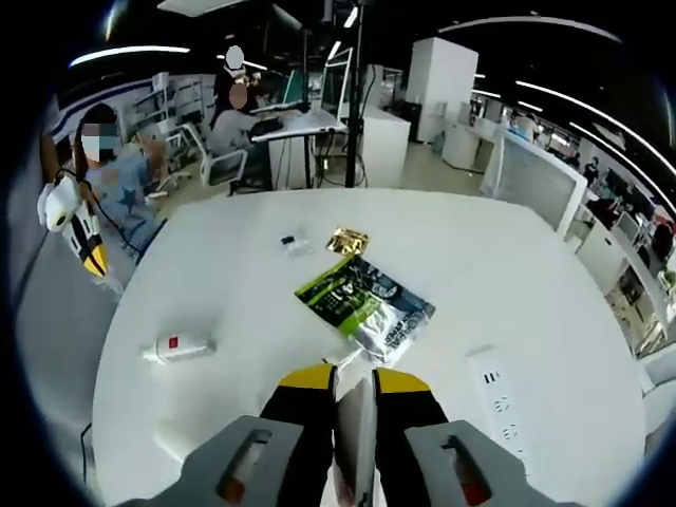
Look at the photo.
| the surface at column 199, row 161 depth value | 2936 millimetres |
| viewer distance to the surface at column 260, row 142 | 498 millimetres |
| distance from camera to the surface at column 165, row 232 | 374 millimetres |
| the surface at column 232, row 177 distance from viewpoint | 1415 millimetres |
| depth of the surface at column 473, row 141 | 2682 millimetres |
| which nearer the surface at column 256, row 413 or the surface at column 476, row 369 | the surface at column 256, row 413 |
